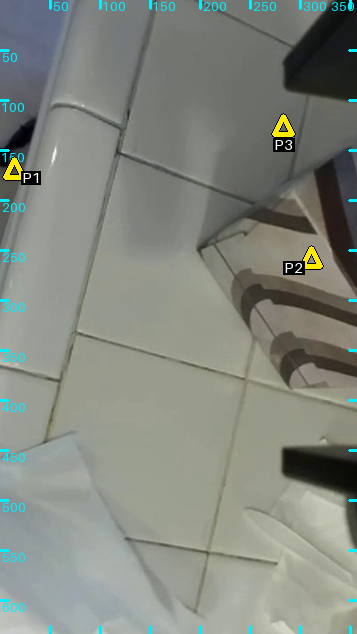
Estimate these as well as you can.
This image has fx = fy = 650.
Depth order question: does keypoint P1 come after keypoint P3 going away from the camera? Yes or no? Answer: Yes.
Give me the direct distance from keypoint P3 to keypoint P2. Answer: 170 mm.
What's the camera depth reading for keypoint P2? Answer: 306 mm.
